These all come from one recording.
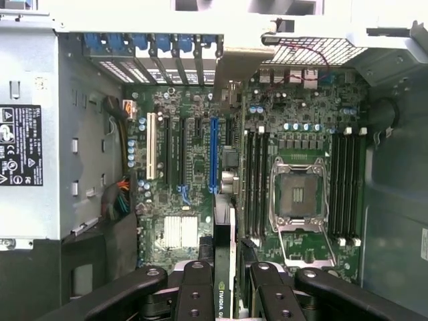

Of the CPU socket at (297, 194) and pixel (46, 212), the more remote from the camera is the CPU socket at (297, 194).
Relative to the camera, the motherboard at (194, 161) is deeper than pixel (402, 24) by 14 cm.
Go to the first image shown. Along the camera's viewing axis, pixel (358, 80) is 35 cm out.
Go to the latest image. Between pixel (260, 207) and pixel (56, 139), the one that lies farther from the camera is pixel (260, 207).
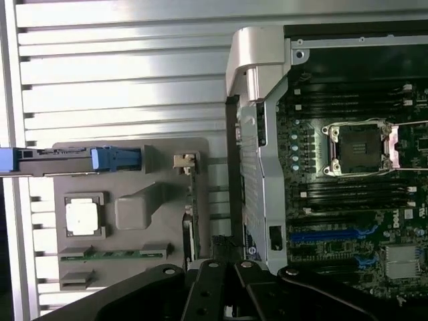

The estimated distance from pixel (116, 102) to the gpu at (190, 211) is 20 cm.
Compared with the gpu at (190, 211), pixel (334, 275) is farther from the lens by 7 cm.
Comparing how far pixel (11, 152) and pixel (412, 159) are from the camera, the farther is pixel (412, 159).
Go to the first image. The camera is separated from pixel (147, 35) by 23 cm.
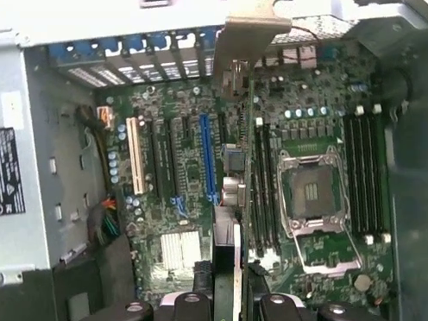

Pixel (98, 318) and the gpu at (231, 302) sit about 6 cm from each other.
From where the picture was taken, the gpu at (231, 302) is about 13 cm away.
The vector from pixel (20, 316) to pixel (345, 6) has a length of 34 cm.
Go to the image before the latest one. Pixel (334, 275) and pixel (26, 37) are 55 cm apart.
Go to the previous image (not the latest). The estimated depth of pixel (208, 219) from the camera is 38 cm.
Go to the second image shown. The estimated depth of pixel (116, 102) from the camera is 37 cm.
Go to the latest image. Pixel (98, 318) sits 9 cm from the camera.
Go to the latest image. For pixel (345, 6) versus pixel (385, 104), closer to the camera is pixel (345, 6).
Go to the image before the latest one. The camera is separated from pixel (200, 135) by 38 cm.
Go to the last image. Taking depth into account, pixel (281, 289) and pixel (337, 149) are 18 cm apart.
